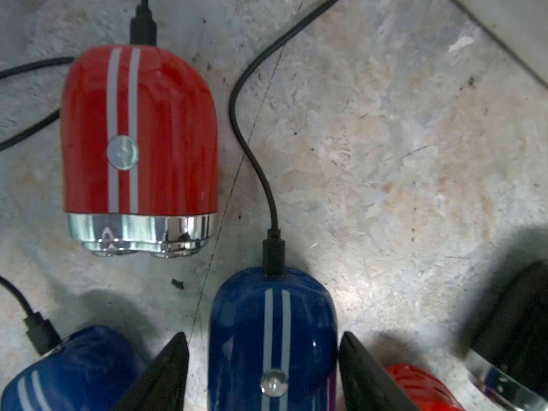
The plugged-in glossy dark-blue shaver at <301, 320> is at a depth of 9 cm.
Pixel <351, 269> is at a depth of 12 cm.
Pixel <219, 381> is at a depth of 9 cm.
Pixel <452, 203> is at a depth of 12 cm.
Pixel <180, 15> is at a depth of 10 cm.
